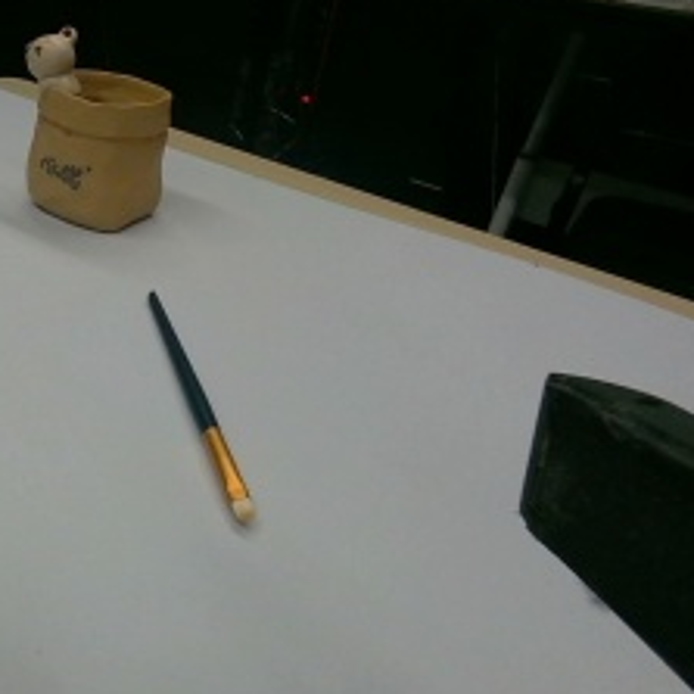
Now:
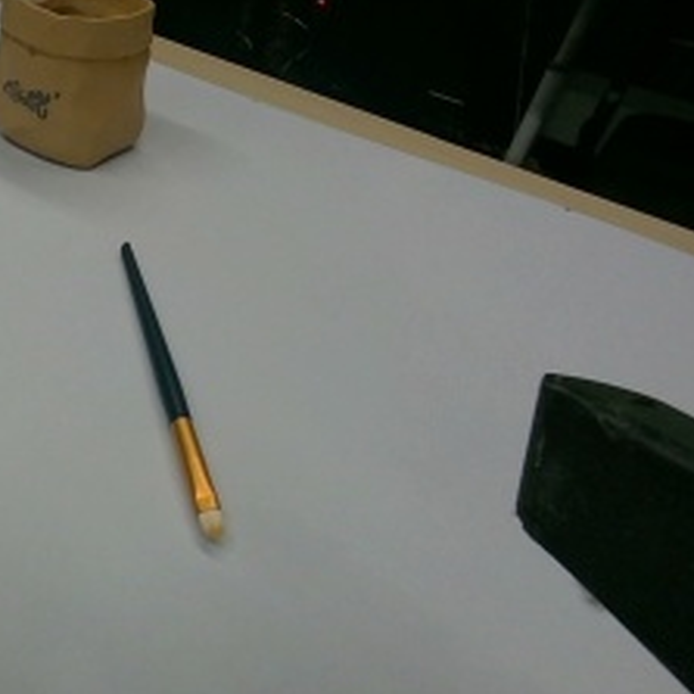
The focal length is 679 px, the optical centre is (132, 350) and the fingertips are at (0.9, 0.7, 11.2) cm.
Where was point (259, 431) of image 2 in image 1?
[279, 439]
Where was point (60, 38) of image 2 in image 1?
[92, 122]
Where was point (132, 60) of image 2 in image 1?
[153, 140]
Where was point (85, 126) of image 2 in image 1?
[112, 195]
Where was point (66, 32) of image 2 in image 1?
[98, 116]
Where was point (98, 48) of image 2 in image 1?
[124, 129]
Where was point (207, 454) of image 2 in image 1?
[235, 456]
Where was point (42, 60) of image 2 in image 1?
[75, 140]
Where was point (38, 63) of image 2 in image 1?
[73, 142]
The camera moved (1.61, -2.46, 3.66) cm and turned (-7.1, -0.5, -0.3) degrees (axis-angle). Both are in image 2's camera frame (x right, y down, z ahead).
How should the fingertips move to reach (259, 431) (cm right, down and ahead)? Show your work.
Match in image 1: (279, 439)
Lens distortion: small
Corrected for the turn = (279, 439) rotated by (7.1, 0.5, 0.3) degrees = (284, 355)
Disparity in y = 355 - 431 = -76 px
Pixels from centre = 355 - 350 = 5 px
Depth = (focal length · move down - pixels from centre · move ahead) / disparity = (679 · (-2.46) - 5 · 3.66) / (-76) = (-1670.34 - 18.3) / (-76) = -1688.64 / (-76) = 22.2 cm
Right of the camera = (x - centre x) · depth / focal length = (259 - 132) · 22.2 / 679 = 4.2 cm
Down from the camera = (y - centre y) · depth / focal length = (431 - 350) · 22.2 / 679 = 2.6 cm
From the fingertips = (right, down, depth) - fingertips = (4.2, 2.6, 22.2) - (0.9, 0.7, 11.2) = (3.3, 1.9, 11.0) cm
Would the fingertips close on that exact spot? no
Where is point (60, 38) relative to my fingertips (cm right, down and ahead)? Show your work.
Match in image 1: (92, 122)
Lens distortion: small
Corrected for the turn = (92, 122) rotated by (7.1, 0.5, 0.3) degrees = (98, 24)
Disparity in x = 98 - 60 = 38 px
Pixels from centre = 98 - 132 = -34 px
Depth = (focal length · move right - pixels from centre · move ahead) / disparity = (679 · 1.61 - (-34) · 3.66) / 38 = (1093.19 - (-124.44)) / 38 = 1217.63 / 38 = 32.0 cm
Right of the camera = (x - centre x) · depth / focal length = (60 - 132) · 32.0 / 679 = -3.4 cm
Down from the camera = (y - centre y) · depth / focal length = (38 - 350) · 32.0 / 679 = -14.7 cm
From the fingertips = (right, down, depth) - fingertips = (-3.4, -14.7, 32.0) - (0.9, 0.7, 11.2) = (-4.3, -15.4, 20.8) cm
Would the fingertips close on that exact spot? no
